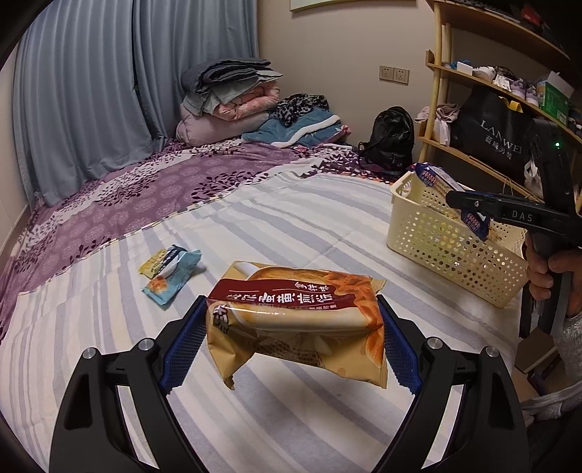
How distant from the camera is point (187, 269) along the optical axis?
1.035ft

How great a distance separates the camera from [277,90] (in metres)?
1.23

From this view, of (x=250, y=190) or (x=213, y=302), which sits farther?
(x=250, y=190)

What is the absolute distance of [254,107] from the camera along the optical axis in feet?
3.91

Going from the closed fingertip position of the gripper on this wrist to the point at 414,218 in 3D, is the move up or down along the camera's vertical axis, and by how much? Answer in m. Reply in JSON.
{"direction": "up", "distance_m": 0.065}

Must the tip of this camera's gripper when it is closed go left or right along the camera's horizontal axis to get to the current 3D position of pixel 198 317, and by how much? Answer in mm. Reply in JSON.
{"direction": "left", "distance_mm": 42}

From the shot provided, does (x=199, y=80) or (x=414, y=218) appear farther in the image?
(x=199, y=80)

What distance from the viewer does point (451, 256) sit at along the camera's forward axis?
0.27m

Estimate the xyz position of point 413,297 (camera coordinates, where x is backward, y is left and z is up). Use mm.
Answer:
(-273, -175, -82)

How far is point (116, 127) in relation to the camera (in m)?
0.92

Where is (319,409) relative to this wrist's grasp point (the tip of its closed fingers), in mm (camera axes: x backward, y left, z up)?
(-40, -30, -131)

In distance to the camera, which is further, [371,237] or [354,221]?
[354,221]

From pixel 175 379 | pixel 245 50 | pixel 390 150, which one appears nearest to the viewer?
pixel 175 379

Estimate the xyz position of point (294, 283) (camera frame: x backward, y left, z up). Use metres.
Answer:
(-0.108, -0.003, -0.022)

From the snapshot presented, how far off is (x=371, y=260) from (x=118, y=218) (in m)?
0.80

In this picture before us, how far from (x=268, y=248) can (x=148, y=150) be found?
126.3 centimetres

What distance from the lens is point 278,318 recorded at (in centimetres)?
8.8

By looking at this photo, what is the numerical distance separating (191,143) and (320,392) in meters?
1.38

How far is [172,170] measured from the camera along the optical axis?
92.9cm

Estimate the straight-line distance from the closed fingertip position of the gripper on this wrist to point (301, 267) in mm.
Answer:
205

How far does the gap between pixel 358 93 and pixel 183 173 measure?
1.04 meters

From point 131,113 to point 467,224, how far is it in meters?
1.52

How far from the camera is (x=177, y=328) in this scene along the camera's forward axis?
0.08 metres

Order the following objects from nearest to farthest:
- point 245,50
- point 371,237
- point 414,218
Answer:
point 414,218
point 371,237
point 245,50

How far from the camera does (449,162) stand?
0.85 meters

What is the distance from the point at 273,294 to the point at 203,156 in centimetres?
113.3

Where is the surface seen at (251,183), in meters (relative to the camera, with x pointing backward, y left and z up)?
(-0.789, 0.136, 0.199)
